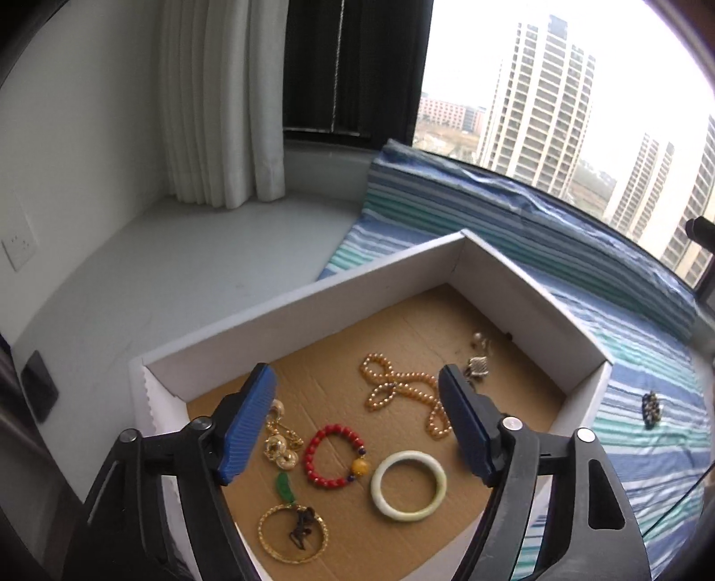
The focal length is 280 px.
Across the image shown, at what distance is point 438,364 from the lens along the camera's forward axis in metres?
0.335

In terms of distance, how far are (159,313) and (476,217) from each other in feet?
2.013

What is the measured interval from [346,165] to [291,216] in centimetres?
16.9

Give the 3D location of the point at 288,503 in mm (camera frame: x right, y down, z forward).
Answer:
(-63, 194, 200)

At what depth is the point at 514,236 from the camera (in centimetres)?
51.4

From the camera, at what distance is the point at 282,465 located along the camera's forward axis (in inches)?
9.02

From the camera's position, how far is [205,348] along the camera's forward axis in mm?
233

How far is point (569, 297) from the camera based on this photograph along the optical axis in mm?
465

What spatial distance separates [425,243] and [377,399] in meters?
0.207

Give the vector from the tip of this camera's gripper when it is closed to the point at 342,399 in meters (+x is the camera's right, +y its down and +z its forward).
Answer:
(-0.014, 0.080, 0.160)

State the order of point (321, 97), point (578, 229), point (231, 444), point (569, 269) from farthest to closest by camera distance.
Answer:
point (321, 97)
point (569, 269)
point (578, 229)
point (231, 444)

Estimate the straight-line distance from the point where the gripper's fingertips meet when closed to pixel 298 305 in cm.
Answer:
15.8

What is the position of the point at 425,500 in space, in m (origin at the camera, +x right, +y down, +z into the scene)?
(0.070, 0.202, 0.213)

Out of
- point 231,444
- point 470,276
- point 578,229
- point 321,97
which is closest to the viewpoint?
point 231,444

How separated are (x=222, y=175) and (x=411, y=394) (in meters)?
0.575

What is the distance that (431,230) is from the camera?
56.8 centimetres

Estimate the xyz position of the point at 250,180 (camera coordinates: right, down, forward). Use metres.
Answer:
(-0.248, -0.273, 0.578)

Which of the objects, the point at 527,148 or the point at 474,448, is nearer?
the point at 474,448

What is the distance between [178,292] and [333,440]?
33.1cm

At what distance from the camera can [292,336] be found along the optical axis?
304 millimetres

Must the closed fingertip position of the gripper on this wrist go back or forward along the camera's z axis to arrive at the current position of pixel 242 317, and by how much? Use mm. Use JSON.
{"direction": "forward", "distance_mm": 114}

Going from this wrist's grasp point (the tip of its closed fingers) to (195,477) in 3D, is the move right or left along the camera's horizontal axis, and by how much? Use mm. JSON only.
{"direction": "left", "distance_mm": 41}

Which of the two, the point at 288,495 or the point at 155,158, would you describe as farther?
the point at 155,158

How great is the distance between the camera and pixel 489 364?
1.115 feet

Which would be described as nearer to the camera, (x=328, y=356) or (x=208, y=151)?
(x=328, y=356)

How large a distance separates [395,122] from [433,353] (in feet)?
1.785

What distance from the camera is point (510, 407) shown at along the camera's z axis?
0.292 metres
